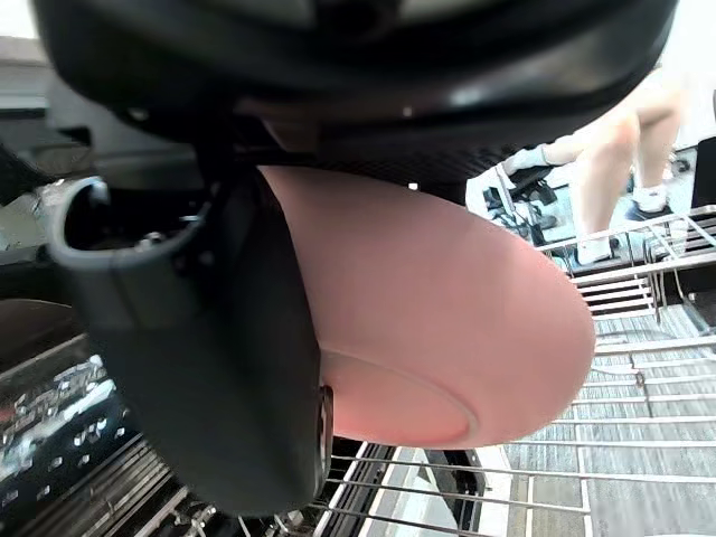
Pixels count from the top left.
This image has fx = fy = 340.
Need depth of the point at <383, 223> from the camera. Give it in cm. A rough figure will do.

8

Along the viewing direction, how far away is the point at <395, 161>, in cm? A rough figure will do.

7

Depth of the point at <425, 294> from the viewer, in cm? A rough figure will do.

9

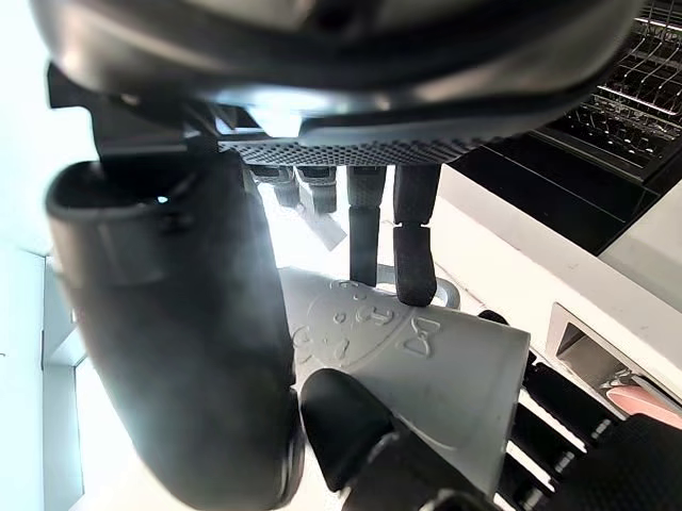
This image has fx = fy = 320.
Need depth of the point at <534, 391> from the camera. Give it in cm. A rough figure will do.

15

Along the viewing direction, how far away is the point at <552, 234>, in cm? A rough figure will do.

33

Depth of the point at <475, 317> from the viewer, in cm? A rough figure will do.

11

